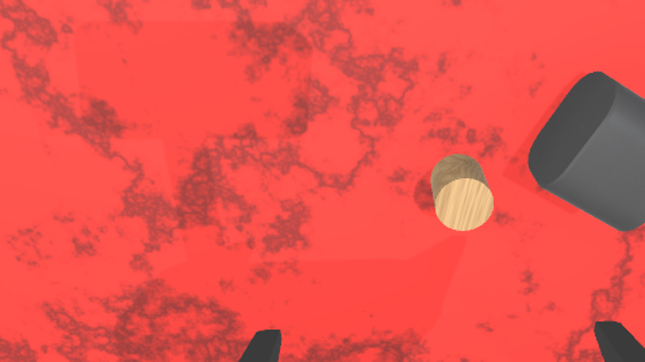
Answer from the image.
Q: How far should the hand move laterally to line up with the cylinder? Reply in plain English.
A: 14 millimeters to the right or so.
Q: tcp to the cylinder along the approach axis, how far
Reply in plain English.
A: The cylinder is 71 millimeters ahead.
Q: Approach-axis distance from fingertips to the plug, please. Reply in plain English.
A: Around 57 millimeters forward.
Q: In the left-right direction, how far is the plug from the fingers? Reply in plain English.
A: Something like 62 millimeters to the right.
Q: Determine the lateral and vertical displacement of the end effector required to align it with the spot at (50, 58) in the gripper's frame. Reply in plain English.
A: Move 138 millimeters to the left and 45 millimeters up.
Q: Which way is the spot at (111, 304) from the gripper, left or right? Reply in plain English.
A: Left, no doubt.
